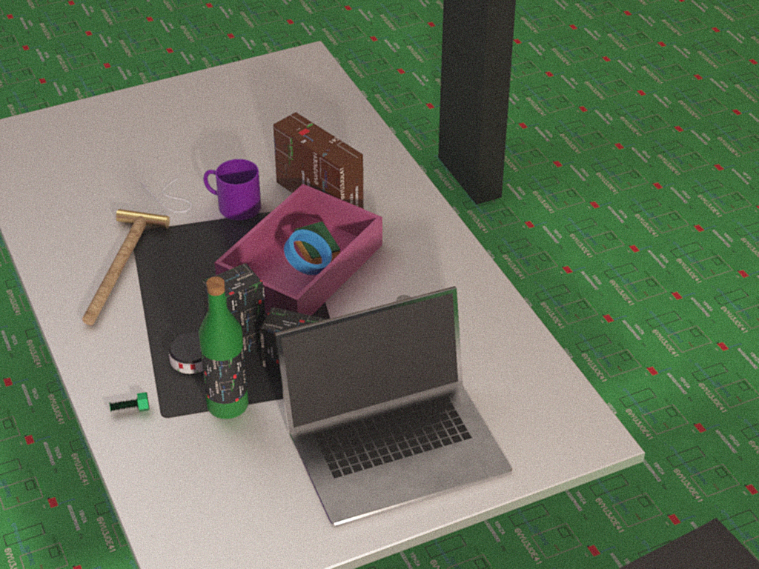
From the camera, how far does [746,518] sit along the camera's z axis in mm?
3264

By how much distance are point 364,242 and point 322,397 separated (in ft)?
1.466

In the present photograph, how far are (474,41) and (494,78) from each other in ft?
0.358

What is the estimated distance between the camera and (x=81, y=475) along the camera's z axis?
3358 mm

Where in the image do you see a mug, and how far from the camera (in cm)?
[236,188], 302.2 cm

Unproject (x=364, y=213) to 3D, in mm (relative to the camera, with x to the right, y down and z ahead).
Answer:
(-31, -145, 2982)

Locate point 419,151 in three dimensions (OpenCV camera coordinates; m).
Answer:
(0.119, -0.393, 4.286)

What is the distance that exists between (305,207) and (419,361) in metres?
0.575

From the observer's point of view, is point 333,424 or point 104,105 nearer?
point 333,424

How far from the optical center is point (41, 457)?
11.148ft

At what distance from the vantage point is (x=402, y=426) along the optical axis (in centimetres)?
262.6

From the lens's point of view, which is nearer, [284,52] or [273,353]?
[273,353]

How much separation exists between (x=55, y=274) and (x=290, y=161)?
54.6 cm

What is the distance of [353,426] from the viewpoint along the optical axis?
2627 millimetres

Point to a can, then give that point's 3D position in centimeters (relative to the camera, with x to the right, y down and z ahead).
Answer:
[186, 353], at (-36.3, 13.0, 273.0)

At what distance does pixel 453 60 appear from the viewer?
3.953 meters

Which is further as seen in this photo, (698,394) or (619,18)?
(619,18)

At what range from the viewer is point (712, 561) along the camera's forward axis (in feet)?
7.038

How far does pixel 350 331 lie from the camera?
2.564 m
